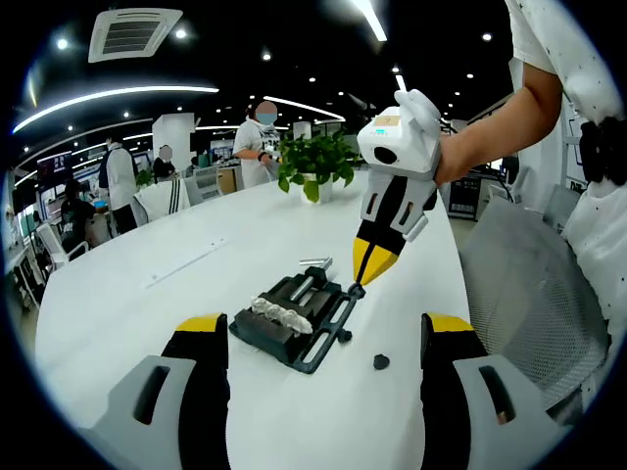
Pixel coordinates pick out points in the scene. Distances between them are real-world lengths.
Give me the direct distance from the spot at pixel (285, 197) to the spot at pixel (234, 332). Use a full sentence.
Between the spot at pixel (285, 197) and the spot at pixel (234, 332), the distance is 33.0 inches.
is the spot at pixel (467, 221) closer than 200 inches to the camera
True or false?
true
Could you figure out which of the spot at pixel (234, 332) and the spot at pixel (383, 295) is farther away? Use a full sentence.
From the camera's viewpoint, the farther of the spot at pixel (234, 332) and the spot at pixel (383, 295) is the spot at pixel (383, 295).
